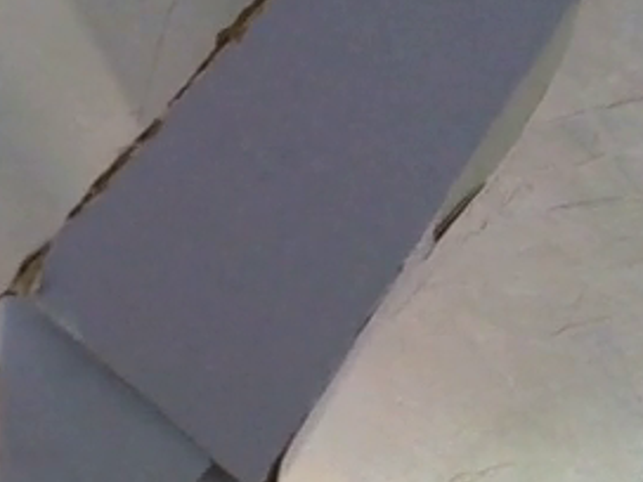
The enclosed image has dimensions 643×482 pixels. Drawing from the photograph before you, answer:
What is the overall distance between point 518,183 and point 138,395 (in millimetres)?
150

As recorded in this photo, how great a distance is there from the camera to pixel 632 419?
0.262m

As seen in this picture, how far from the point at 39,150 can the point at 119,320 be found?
260mm

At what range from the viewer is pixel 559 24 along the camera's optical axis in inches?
5.25

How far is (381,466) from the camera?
1.159 ft

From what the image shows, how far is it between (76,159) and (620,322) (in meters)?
0.188

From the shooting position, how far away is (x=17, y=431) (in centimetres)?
8.9

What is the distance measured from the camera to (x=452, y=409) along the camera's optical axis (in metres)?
0.303

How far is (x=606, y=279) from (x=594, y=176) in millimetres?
31

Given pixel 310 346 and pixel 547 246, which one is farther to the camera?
pixel 547 246

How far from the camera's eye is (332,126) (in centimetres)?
11.2

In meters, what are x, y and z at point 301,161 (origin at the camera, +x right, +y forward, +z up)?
(-0.003, 0.108, 0.009)

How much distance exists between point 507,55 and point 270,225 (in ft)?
0.141

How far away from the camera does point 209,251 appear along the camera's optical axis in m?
0.100

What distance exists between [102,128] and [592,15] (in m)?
0.170

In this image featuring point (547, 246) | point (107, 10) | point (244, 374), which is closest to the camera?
point (244, 374)

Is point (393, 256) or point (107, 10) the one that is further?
point (107, 10)

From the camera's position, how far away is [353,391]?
328 mm

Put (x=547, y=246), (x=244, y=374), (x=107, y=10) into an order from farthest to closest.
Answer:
(x=107, y=10)
(x=547, y=246)
(x=244, y=374)

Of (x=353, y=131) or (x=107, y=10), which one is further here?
(x=107, y=10)

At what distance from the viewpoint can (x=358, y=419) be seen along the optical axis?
34.0cm

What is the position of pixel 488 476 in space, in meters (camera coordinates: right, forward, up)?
(0.053, 0.319, -0.077)

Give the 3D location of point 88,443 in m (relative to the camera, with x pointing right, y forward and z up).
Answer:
(-0.023, 0.092, -0.021)
